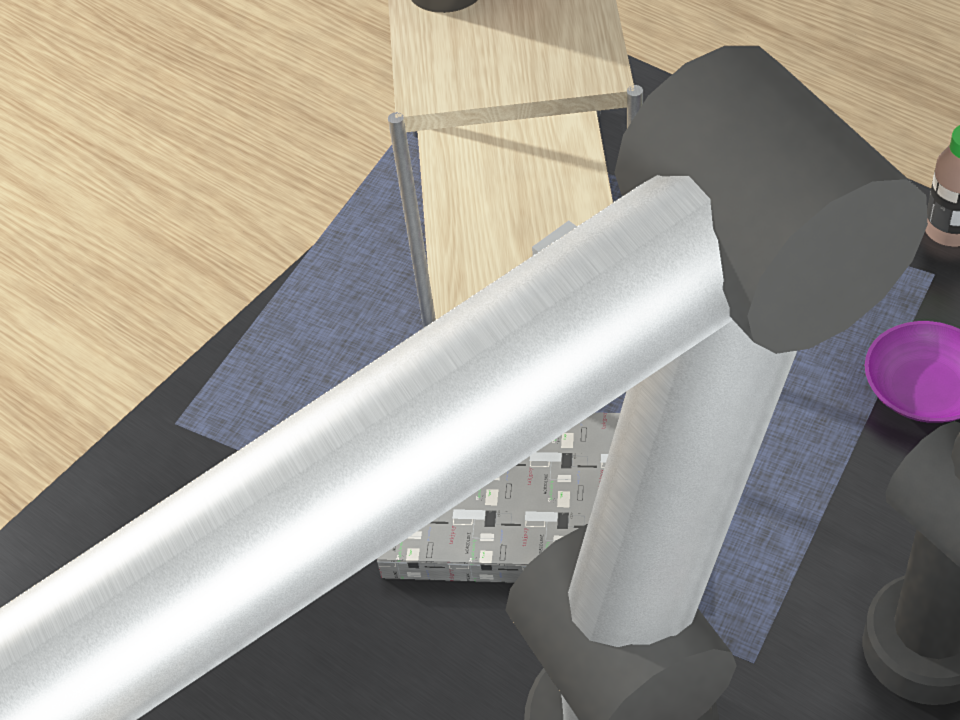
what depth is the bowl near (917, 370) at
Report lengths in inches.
49.2 inches
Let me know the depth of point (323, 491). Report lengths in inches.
26.9 inches
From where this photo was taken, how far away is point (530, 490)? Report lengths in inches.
46.6 inches
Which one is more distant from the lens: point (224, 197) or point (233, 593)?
Point (224, 197)
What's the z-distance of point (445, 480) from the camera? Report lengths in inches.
27.3 inches
